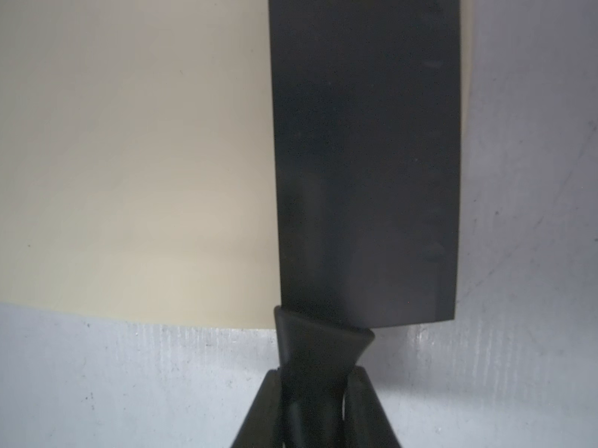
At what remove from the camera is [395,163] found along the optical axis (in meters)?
0.098

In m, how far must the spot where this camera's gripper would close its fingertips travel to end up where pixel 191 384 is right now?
0.069

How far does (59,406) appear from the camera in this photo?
0.137 m

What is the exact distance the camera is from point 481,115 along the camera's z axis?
3.87 inches

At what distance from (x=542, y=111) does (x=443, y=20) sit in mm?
47

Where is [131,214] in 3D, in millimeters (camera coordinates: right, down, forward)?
(-80, -4, 114)

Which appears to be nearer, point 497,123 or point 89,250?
point 497,123

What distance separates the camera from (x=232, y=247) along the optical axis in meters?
0.112

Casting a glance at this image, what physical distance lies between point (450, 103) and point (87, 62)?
0.503ft

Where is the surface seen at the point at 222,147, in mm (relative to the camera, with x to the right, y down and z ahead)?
(-33, -30, 106)

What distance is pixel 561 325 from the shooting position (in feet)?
0.343

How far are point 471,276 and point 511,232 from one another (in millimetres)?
21

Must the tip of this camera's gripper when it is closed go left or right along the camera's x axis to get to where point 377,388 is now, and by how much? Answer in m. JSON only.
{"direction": "right", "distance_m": 0.037}

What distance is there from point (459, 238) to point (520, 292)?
3.1 centimetres

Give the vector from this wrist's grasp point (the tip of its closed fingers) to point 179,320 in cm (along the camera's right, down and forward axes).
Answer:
(-5.8, -0.7, 2.8)

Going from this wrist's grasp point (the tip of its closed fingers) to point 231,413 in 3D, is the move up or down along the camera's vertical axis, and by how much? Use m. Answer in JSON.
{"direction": "down", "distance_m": 0.039}

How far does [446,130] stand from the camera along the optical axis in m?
0.099

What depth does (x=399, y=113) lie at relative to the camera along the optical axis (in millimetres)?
97

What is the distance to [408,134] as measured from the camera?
98mm

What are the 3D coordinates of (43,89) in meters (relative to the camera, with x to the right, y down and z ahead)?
(-0.120, -0.059, 0.111)

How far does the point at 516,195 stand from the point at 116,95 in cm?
16.9

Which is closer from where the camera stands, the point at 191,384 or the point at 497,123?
the point at 497,123

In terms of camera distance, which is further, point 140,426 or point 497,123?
point 140,426

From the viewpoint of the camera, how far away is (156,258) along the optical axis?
117mm
